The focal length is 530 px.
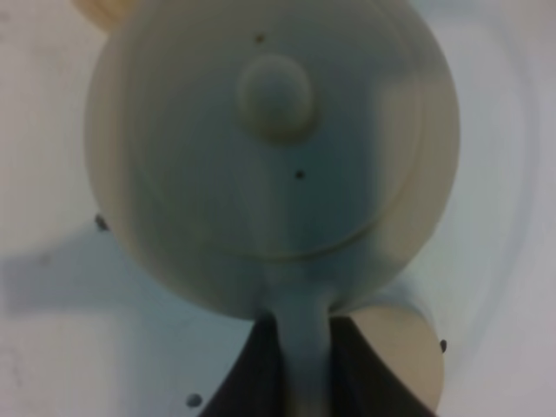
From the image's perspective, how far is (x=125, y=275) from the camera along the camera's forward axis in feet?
0.662

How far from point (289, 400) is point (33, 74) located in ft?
0.440

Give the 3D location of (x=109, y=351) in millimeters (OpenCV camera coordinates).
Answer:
(-65, 54, 205)

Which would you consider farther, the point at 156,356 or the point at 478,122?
the point at 478,122

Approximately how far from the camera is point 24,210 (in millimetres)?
179

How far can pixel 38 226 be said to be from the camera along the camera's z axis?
0.182m

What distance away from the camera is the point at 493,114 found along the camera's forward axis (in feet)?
0.954

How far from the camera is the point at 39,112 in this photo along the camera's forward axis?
17.5 centimetres

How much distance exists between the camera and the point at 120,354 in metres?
0.207

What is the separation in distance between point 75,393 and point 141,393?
0.026 meters

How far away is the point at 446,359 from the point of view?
1.026 feet

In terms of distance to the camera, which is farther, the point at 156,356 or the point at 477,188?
the point at 477,188

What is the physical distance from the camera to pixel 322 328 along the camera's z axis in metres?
0.105

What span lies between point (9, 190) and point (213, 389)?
0.118 m

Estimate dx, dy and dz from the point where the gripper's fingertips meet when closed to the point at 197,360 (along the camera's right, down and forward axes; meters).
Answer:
(-0.037, 0.034, 0.105)

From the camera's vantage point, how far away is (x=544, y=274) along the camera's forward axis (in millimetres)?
350

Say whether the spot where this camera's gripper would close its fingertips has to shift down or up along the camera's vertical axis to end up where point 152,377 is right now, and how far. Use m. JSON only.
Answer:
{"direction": "down", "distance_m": 0.038}

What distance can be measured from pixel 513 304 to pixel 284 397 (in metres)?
0.280

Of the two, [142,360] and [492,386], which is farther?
[492,386]

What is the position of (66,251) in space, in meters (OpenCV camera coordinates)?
(-0.076, 0.015, 0.189)

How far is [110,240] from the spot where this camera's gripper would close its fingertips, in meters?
0.102

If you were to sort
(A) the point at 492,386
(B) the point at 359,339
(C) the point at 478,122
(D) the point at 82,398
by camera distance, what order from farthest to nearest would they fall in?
(A) the point at 492,386, (C) the point at 478,122, (D) the point at 82,398, (B) the point at 359,339

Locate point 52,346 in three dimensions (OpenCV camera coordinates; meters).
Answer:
(-0.082, 0.049, 0.193)

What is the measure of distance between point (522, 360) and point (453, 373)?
0.069 meters

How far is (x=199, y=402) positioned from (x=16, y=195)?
0.379 ft

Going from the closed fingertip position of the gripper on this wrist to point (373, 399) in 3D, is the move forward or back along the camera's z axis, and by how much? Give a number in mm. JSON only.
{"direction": "back", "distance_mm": 37}

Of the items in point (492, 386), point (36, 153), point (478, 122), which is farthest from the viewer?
point (492, 386)
